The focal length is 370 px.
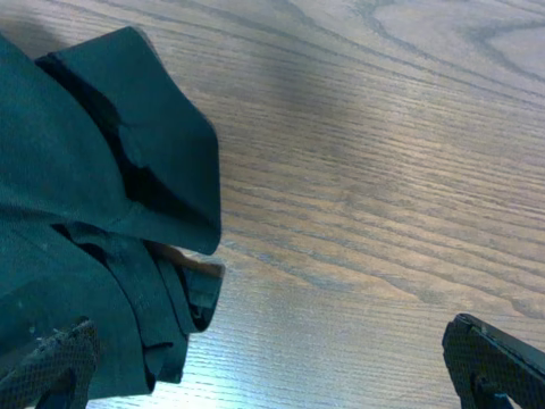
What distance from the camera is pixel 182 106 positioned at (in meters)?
0.30

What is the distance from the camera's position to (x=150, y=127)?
28.0 cm

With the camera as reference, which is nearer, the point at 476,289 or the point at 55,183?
the point at 55,183

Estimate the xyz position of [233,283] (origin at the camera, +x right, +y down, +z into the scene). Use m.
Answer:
(-0.030, 0.060, 0.280)

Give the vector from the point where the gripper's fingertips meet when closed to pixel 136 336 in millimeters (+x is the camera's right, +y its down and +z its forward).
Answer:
(-88, 52, 144)

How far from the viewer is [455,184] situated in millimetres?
315

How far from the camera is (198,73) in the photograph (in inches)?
12.17

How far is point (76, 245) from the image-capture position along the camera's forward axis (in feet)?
0.77

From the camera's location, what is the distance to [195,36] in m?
0.32

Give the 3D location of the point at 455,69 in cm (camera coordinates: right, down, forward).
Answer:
(16.8, -12.3, 33.6)

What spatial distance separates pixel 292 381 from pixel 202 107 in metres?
0.23

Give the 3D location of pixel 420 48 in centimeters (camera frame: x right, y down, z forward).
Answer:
(13.5, -14.3, 33.6)

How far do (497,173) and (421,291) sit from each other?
12.7 cm

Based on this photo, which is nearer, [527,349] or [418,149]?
[527,349]

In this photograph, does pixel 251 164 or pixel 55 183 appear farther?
pixel 251 164

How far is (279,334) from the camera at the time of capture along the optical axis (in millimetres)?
276

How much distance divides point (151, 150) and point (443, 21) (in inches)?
11.50

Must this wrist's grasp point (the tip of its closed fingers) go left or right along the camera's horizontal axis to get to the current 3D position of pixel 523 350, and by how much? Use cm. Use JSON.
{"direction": "right", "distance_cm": 5.0}

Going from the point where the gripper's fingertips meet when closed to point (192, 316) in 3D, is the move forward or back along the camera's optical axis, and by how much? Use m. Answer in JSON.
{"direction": "forward", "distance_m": 0.157}

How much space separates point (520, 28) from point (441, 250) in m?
0.24

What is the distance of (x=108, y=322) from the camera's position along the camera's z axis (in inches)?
9.45

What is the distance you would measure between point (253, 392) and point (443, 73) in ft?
1.03

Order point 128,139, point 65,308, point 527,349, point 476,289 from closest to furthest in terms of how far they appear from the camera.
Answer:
point 527,349
point 65,308
point 128,139
point 476,289

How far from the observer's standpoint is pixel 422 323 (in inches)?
11.38

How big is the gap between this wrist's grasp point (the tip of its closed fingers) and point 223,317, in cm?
18.9

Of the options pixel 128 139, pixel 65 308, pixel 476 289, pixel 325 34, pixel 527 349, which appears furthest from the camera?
pixel 325 34

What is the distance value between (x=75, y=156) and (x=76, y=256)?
63 millimetres
